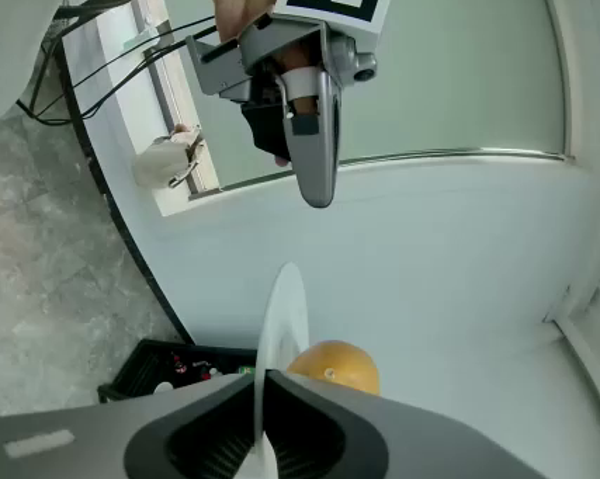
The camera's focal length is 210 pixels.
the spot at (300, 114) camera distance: 14.8 centimetres
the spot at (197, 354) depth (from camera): 86.7 centimetres
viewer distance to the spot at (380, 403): 6.3 centimetres
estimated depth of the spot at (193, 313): 115.3 centimetres
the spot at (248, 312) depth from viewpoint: 109.2 centimetres
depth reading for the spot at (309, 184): 17.0 centimetres
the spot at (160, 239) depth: 94.3 centimetres
